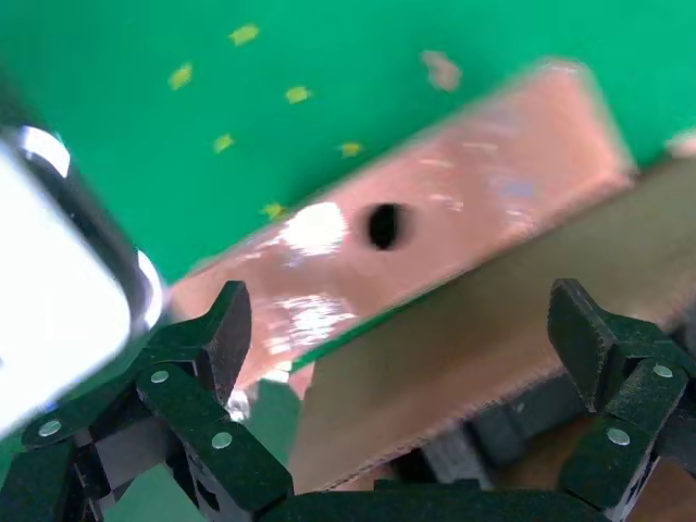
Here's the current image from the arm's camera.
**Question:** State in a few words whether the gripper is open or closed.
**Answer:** Open, fingers apart

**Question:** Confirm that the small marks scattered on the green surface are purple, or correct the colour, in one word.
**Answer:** Yellow

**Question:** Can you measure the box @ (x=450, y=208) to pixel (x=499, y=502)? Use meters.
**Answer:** approximately 0.125 m

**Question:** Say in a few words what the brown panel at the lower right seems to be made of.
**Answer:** Corrugated cardboard

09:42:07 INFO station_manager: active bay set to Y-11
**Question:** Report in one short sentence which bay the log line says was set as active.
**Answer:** The active bay was set to Y-11.

